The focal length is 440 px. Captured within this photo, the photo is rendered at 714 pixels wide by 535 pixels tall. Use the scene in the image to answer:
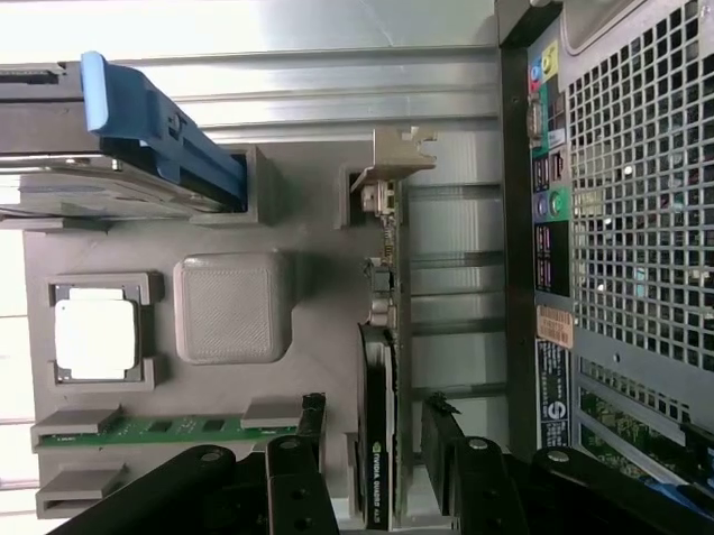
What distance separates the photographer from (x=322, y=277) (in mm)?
255

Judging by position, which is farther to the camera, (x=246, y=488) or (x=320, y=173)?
(x=320, y=173)

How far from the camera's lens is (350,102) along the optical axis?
25.7cm

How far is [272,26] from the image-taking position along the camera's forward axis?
0.833 feet

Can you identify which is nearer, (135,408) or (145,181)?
(145,181)

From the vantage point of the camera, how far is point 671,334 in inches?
5.68

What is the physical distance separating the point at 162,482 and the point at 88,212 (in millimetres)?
160

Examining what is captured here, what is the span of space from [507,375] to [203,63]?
0.250m

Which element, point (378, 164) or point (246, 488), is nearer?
point (246, 488)

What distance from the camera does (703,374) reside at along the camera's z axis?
13.2cm

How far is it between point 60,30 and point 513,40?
0.835 ft

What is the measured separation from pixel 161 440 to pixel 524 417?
200 millimetres

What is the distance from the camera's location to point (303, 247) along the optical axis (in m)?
0.253

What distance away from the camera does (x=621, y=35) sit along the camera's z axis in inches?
6.42

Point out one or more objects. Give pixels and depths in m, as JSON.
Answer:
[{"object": "blue carrier", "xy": [166, 131], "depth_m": 0.120}]

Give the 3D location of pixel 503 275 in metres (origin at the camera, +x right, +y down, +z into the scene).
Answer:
(0.087, 0.005, 0.262)

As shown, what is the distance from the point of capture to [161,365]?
9.92 inches

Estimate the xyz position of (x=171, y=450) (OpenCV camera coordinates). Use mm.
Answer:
(-108, 106, 253)
